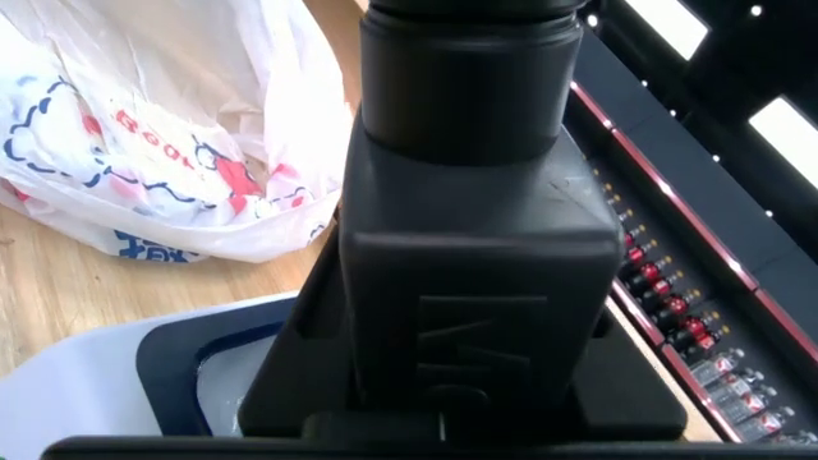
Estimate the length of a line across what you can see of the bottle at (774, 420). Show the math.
Physical size: about 22.3 cm
Edge pixels: (739, 436), (794, 412)
Size in the image = sqrt((794 - 739)^2 + (436 - 412)^2) = 60 px
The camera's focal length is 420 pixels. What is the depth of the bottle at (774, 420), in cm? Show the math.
Depth = focal length * physical size / size in the image = 420 * 22.3 / 60 = 156.1 cm
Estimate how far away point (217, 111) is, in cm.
35.9
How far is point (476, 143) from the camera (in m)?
0.061
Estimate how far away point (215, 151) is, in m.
0.321
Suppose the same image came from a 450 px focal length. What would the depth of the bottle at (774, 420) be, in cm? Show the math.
Depth = focal length * physical size / size in the image = 450 * 22.3 / 60 = 167.2 cm
